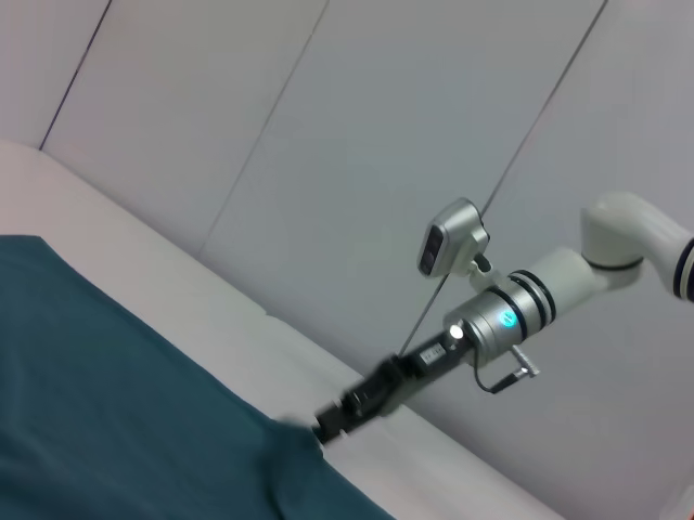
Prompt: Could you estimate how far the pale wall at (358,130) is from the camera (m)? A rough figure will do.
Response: 1.01 metres.

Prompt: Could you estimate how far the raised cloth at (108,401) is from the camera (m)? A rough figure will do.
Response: 0.51 metres.

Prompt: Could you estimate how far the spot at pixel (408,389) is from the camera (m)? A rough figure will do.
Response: 0.60 metres.

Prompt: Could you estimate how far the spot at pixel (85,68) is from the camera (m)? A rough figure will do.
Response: 1.21 metres.

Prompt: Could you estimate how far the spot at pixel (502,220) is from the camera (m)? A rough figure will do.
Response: 0.93 metres.

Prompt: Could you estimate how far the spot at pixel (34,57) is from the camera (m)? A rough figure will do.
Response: 1.13 metres.

